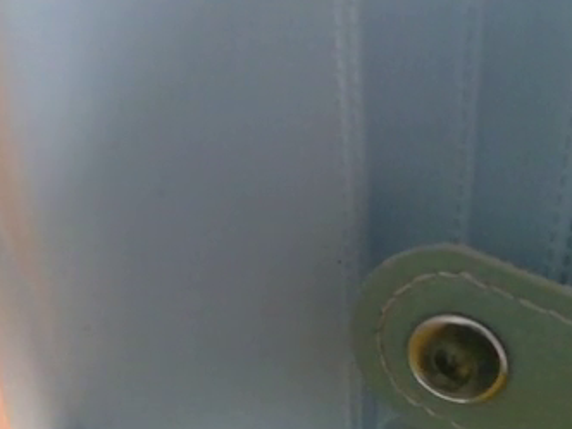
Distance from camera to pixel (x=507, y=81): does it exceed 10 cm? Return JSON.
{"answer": false}
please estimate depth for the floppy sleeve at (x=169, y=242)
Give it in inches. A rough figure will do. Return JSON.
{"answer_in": 4}
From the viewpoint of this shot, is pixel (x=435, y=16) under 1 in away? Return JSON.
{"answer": false}
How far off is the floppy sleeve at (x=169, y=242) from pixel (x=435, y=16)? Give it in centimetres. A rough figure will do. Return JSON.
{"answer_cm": 4}
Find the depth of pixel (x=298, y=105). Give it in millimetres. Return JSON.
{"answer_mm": 82}
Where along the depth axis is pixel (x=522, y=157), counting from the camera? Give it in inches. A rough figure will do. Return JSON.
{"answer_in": 3}
